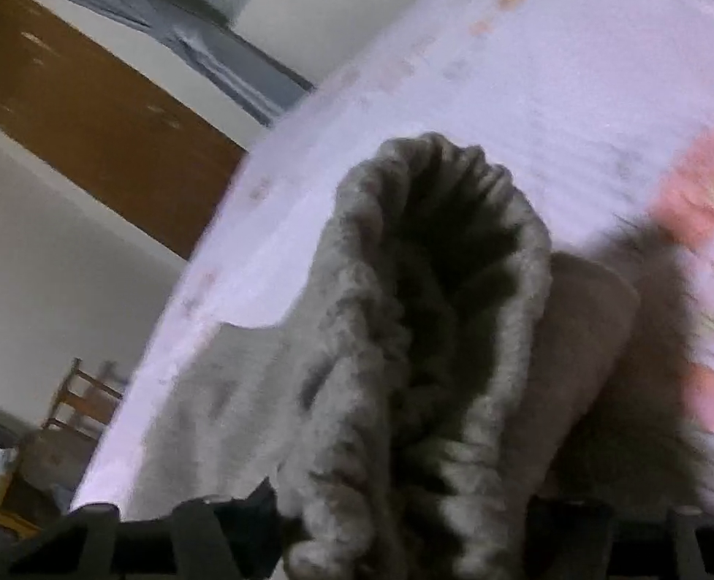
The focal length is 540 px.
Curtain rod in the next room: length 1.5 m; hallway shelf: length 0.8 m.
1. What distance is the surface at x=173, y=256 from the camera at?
Roughly 106.3 inches.
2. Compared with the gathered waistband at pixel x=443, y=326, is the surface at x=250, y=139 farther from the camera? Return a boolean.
True
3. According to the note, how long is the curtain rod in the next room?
1.5 m
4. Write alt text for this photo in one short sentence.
A tilted close-up of grey fabric with a gathered, elasticated opening, lying on a pale floral-patterned surface.
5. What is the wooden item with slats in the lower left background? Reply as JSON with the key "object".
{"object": "chair"}
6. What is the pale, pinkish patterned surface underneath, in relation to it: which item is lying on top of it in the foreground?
The grey gathered fabric
